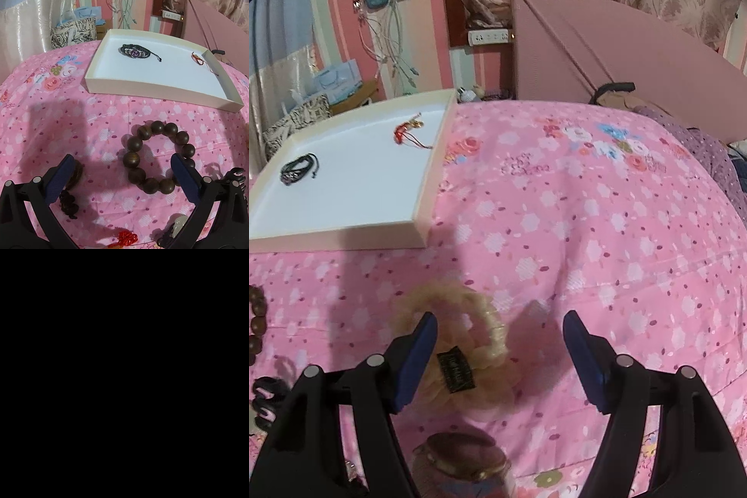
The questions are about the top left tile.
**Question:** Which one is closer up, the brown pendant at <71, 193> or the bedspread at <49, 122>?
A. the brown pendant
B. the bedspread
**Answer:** A. the brown pendant

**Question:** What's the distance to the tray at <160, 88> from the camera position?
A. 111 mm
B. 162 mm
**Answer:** B. 162 mm

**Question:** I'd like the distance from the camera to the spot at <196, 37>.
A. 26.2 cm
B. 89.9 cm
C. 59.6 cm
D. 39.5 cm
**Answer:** C. 59.6 cm

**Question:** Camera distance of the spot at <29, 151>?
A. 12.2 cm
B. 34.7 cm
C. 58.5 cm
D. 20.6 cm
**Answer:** A. 12.2 cm

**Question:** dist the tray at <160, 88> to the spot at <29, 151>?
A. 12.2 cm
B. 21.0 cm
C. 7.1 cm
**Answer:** B. 21.0 cm

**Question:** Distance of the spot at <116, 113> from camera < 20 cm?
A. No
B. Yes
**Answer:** B. Yes

